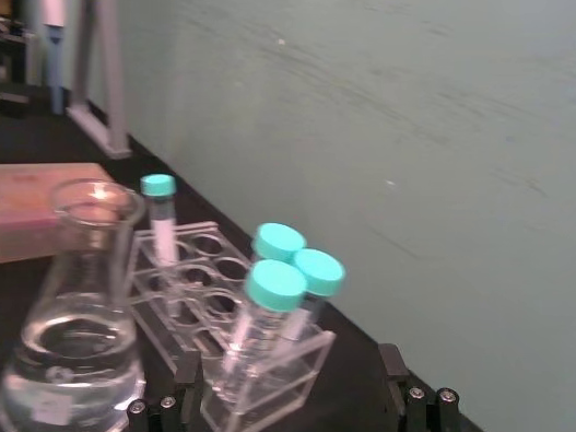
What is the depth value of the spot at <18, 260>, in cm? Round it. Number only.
37
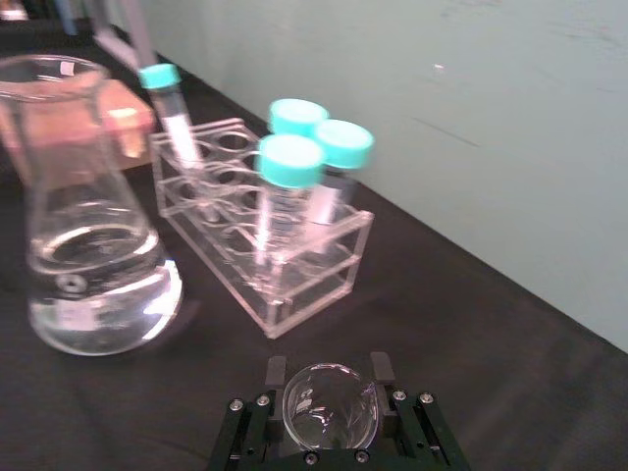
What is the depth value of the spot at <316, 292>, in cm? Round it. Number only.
28
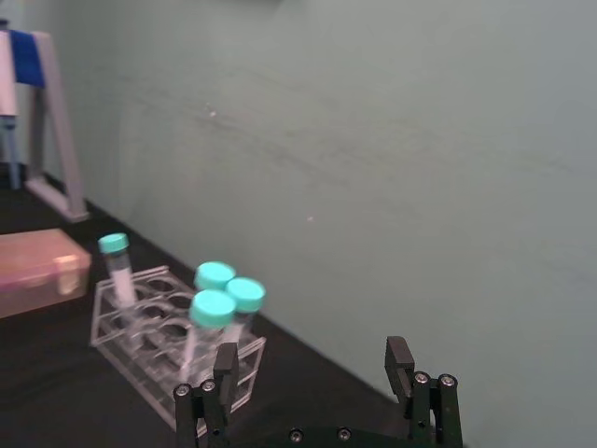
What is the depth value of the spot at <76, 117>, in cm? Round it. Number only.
114
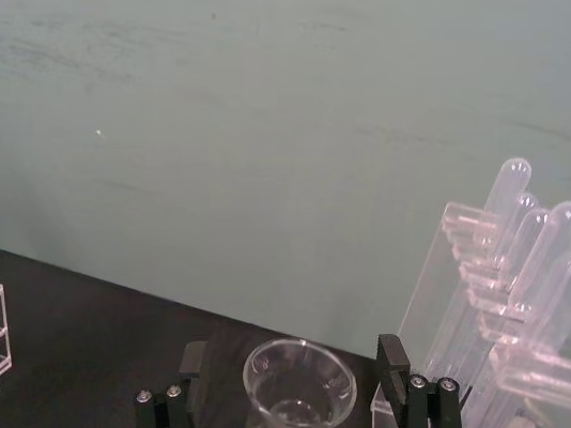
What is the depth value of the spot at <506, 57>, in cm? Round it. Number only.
52
